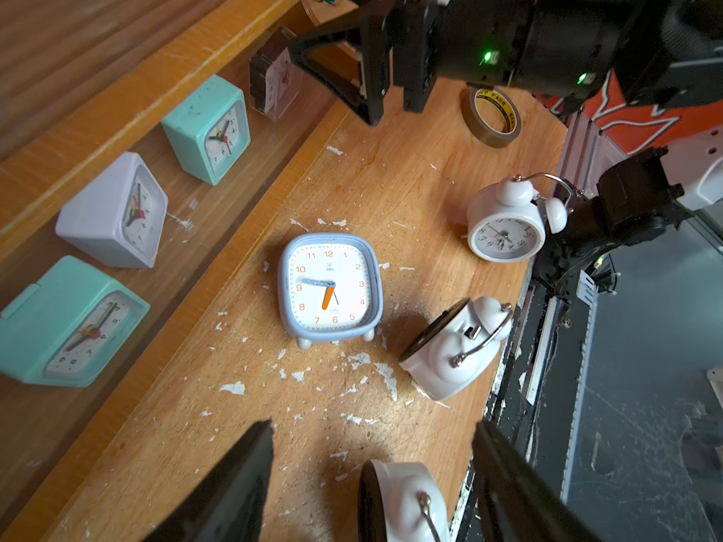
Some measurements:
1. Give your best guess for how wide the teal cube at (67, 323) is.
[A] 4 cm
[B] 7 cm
B
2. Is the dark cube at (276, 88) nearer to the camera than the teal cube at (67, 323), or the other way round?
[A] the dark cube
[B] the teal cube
B
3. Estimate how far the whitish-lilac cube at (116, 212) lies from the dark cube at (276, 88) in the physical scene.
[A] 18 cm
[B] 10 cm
A
